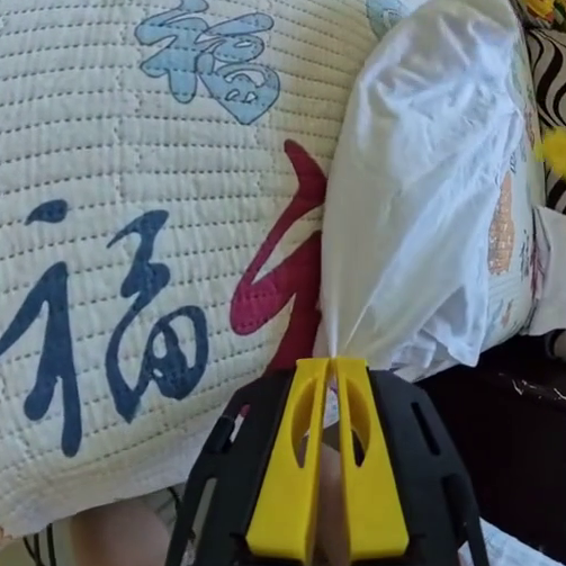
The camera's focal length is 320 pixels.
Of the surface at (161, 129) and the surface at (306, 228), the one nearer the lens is the surface at (161, 129).
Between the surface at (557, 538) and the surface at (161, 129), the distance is 93cm.
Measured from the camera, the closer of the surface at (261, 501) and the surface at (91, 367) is the surface at (261, 501).
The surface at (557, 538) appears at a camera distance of 36cm.
